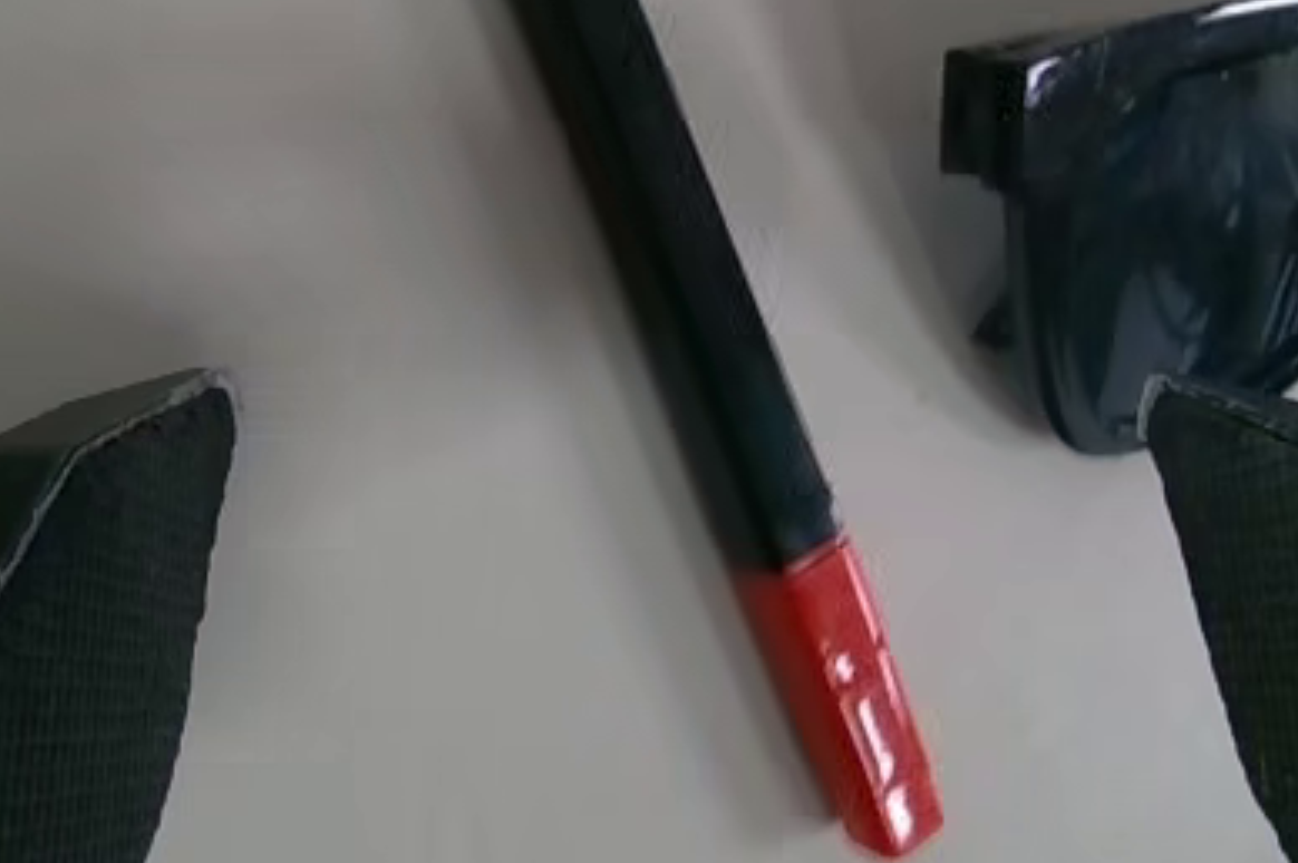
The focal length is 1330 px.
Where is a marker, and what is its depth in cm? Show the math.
Position in the image: (617, 162)
Endpoints: (582, 184), (694, 141)
Size in pixels = sqrt((694 - 582)**2 + (184 - 141)**2) = 120 px
Real size ~ 1.2 cm
Distance = focal length * real size / size in pixels = 1330 * 1.2 / 120 = 13.3 cm
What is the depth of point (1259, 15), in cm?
14.1
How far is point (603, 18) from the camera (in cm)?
12.7
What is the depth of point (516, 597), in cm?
12.5
